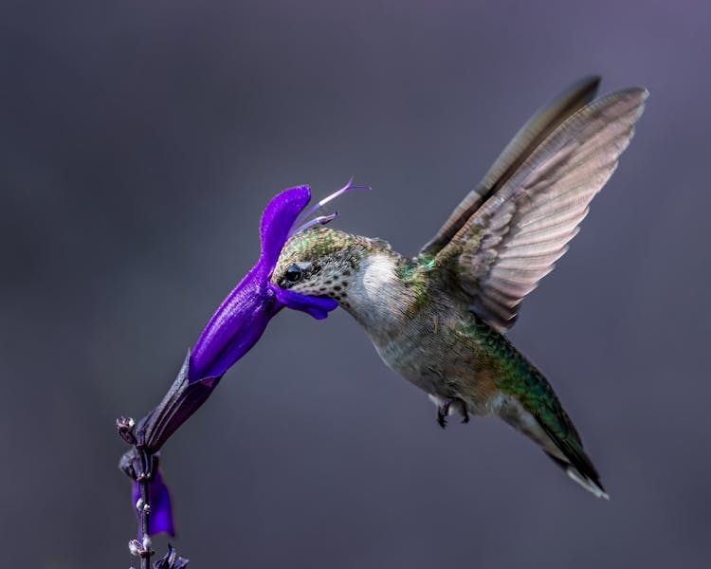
Q: Compute the real length of the purple flower located at (225,344).
A: 6.5 cm
Q: Estimate the distance that separates the hummingbird located at (482,273) and the purple flower located at (225,344).
A: 5.0 cm
Q: Estimate how far from the lens the hummingbird located at (482,273) is.
A: 22.6 cm
